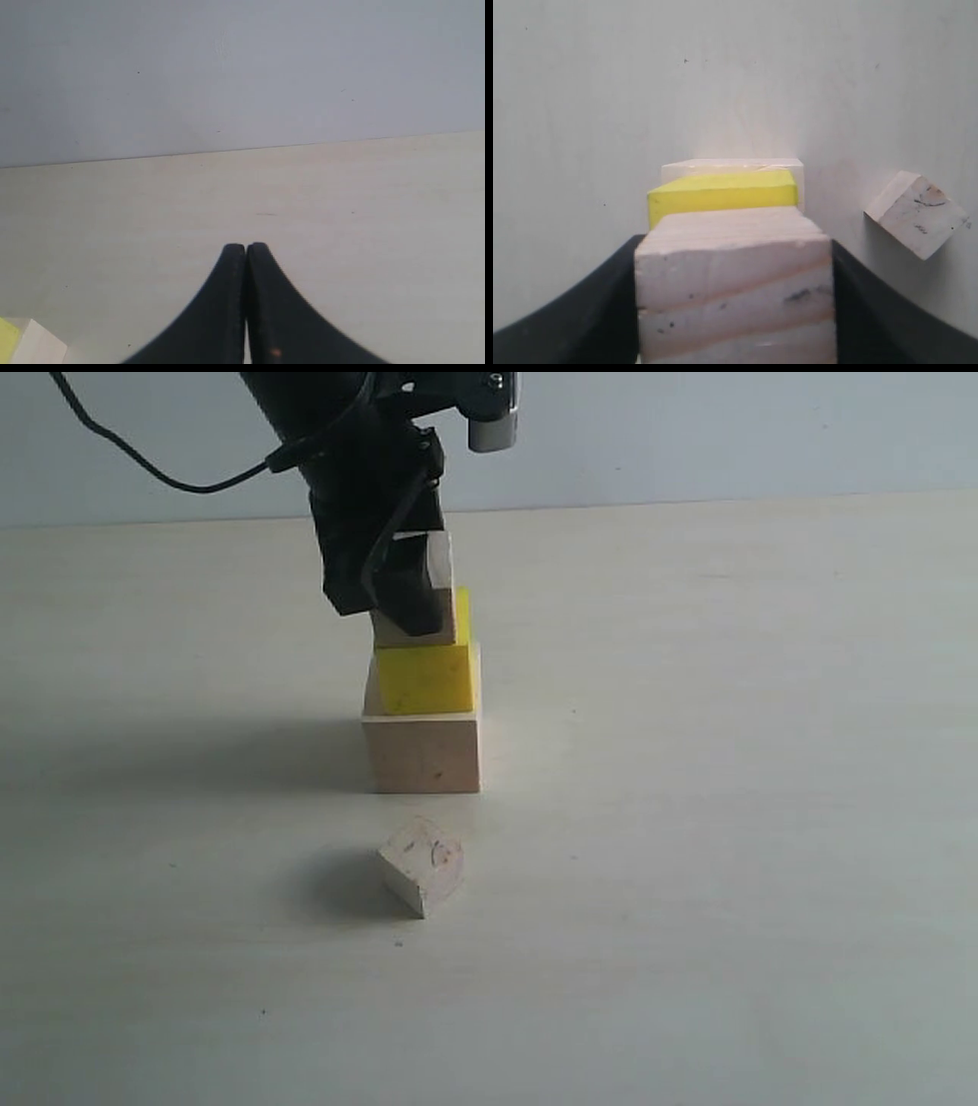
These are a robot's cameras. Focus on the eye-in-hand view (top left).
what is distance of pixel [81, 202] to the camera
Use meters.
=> ~0.614 meters
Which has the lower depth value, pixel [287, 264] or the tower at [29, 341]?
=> The tower at [29, 341]
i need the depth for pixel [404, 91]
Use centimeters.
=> ~54.4 centimeters
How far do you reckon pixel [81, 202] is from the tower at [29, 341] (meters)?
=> ~0.261 meters
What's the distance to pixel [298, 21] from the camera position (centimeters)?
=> ~47.7 centimeters
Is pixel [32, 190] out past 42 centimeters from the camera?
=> Yes
